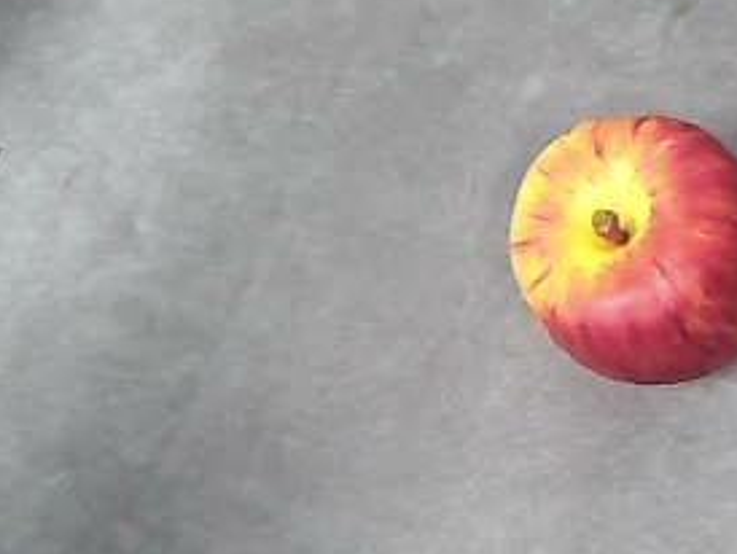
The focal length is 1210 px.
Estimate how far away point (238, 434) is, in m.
0.402
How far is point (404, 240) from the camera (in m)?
0.404
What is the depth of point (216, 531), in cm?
39.3
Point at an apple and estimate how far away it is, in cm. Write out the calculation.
Position in the image: (646, 254)
Edges: (644, 116), (644, 383)
Size in pixels = 383 − 116 = 267 px
True size ≈ 6.9 cm
Distance = focal length × true size ÷ size in pixels = 1210 × 6.9 ÷ 267 = 31.3 cm
